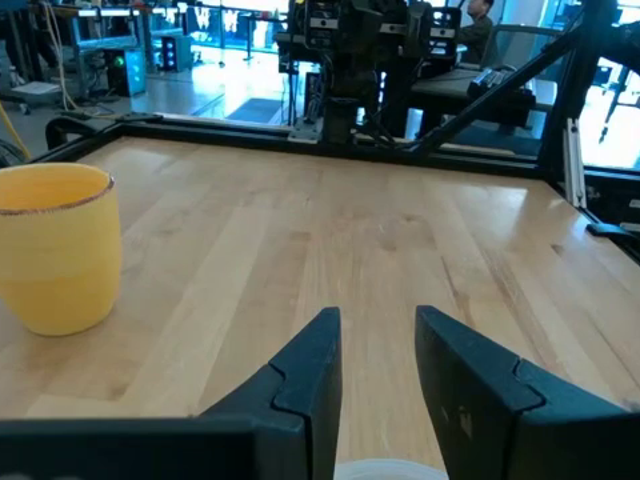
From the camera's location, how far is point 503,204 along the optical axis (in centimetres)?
59.9

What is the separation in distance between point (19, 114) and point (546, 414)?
14.899ft

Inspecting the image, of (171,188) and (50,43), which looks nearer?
(171,188)

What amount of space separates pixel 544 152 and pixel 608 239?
0.223m

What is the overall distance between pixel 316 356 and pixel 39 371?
0.275 meters

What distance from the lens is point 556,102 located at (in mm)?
664

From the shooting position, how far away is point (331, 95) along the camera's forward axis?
2.269ft

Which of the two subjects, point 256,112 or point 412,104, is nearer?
point 412,104

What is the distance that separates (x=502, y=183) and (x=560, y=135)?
119 mm

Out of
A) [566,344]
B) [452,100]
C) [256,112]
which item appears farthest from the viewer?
[256,112]

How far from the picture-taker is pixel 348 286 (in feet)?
1.275

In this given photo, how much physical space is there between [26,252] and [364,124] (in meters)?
0.589

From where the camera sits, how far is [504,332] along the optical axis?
0.345 meters

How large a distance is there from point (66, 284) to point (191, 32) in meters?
5.122

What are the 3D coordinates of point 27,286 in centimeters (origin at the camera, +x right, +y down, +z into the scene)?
(-18.2, 2.9, 27.2)

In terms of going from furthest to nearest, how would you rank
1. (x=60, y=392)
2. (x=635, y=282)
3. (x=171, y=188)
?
(x=171, y=188) → (x=635, y=282) → (x=60, y=392)

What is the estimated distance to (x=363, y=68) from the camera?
0.646m

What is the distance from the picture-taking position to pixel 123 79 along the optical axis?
4230mm

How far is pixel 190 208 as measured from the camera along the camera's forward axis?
50.6cm

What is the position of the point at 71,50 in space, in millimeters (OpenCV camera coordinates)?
(-2253, -1724, 3985)

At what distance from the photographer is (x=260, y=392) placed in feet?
0.210

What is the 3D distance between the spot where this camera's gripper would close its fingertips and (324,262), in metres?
0.315

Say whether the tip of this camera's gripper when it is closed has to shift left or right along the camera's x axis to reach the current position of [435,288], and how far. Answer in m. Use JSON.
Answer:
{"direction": "right", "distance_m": 0.093}

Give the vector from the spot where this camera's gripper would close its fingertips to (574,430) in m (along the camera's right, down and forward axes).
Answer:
(0.014, 0.000, -0.063)

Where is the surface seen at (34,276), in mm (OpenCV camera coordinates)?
(-175, 23, 269)

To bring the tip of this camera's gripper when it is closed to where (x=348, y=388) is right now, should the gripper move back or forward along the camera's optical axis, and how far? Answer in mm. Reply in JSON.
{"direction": "forward", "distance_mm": 174}
